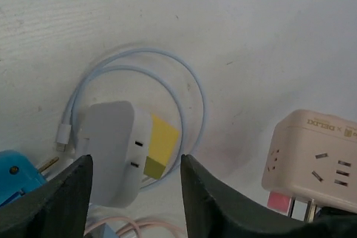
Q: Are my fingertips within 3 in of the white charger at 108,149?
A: Yes.
